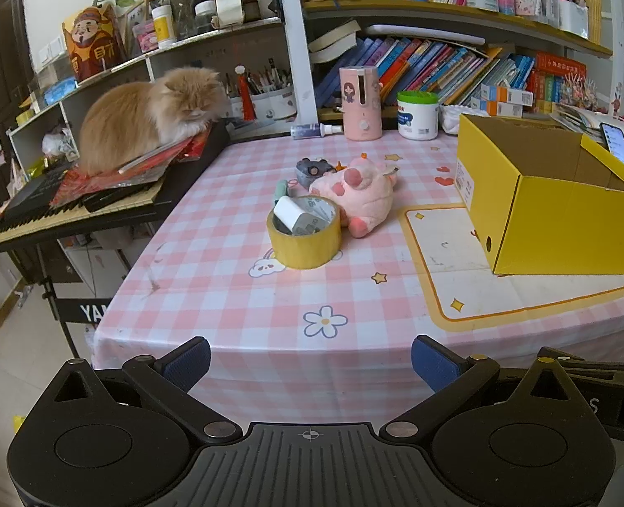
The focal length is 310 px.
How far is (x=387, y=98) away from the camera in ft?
2.383

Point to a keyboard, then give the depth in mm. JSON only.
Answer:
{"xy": [74, 210], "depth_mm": 572}

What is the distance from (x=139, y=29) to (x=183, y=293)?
82.2cm

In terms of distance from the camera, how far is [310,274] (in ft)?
1.097

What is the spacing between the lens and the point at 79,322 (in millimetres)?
954

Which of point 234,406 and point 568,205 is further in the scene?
point 234,406

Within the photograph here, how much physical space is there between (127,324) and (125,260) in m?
0.989

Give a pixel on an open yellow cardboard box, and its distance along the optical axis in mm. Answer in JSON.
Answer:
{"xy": [548, 210], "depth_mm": 235}

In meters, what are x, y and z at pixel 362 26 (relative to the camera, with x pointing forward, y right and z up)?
(0.634, 0.128, 0.584)

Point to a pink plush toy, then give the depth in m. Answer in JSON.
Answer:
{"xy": [359, 193], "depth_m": 0.350}

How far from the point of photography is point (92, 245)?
1057 millimetres

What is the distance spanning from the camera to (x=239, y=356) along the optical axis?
270mm

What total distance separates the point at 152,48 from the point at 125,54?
13.5cm

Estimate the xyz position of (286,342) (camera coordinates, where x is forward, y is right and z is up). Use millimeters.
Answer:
(268, -23, -79)

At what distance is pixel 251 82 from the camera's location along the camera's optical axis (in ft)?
2.693

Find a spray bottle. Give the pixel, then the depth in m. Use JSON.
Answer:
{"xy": [315, 129], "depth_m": 0.679}

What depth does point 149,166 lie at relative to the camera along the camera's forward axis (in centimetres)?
53.6

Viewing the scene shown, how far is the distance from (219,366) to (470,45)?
2.946 ft

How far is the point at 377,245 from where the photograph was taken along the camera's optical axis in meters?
0.359

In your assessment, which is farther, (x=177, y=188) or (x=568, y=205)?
(x=177, y=188)

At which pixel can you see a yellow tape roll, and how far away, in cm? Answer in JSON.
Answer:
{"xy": [305, 243], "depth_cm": 32.3}

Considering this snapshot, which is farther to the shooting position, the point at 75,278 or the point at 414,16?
the point at 75,278

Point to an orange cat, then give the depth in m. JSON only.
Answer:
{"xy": [153, 114], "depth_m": 0.581}
